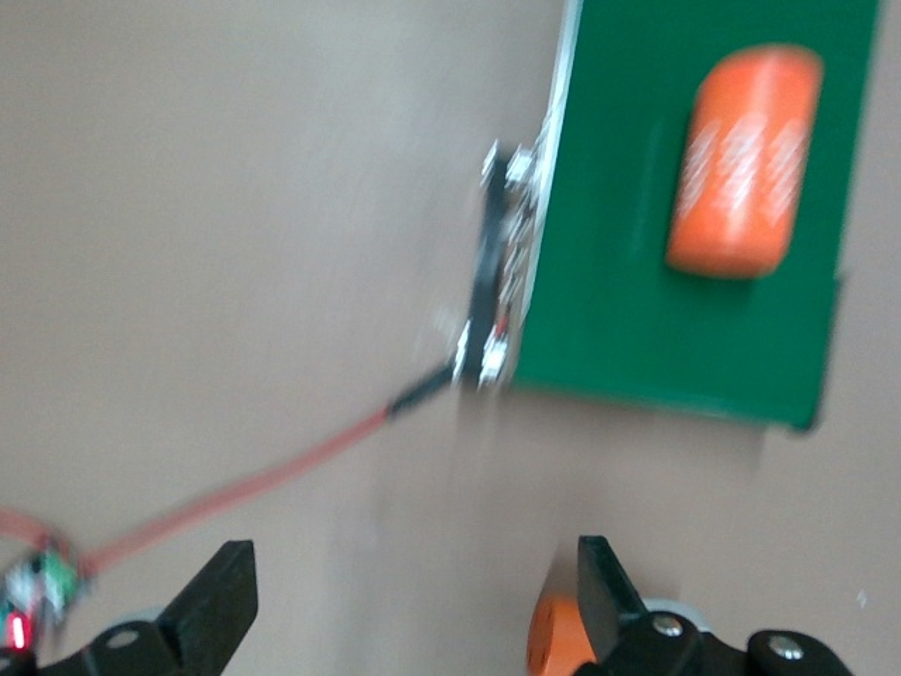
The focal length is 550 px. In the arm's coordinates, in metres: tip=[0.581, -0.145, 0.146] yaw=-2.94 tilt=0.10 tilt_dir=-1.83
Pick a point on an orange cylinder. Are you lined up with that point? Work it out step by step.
Orange cylinder: at (755, 104)
Where the gripper would land: (426, 450)
Error right in the image ≈ 0.144 m
Error up in the image ≈ 0.161 m
Image right, in the arm's axes = (cos(yaw), sin(yaw)) = (cos(-2.94), sin(-2.94)) = (-0.980, -0.200)
Image up, in the arm's axes = (-sin(yaw), cos(yaw)) = (0.200, -0.980)
Move = error right × image right + error up × image up = 0.144 × (-0.980, -0.200) + 0.161 × (0.200, -0.980) = (-0.109, -0.187) m
Goal = tip + move = (0.581, -0.145) + (-0.109, -0.187) = (0.472, -0.332) m
Length of the move = √((-0.109)² + (-0.187)²) = 0.216 m
Lined up (within 0.02 m)? 0.216 ≥ 0.02, so no
